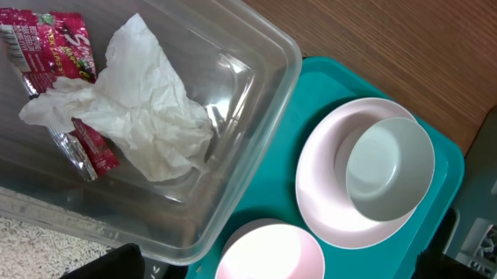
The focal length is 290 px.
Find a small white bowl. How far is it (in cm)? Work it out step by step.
Location: (271, 267)
Opposite edges: (218, 267), (324, 267)
Size in the image = 324 - 218 = 106 px
True size ≈ 11.5 cm
Distance = focal length * true size / size in the image = 290 * 11.5 / 106 = 31.5 cm
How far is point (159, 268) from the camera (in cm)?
29.6
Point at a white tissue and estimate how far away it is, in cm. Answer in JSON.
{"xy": [136, 106], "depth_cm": 24.0}
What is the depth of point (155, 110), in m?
0.251
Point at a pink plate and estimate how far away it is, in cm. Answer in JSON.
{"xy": [335, 222], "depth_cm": 35.9}
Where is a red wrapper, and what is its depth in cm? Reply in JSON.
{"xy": [45, 38], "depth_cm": 22.0}
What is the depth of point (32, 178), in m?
0.251
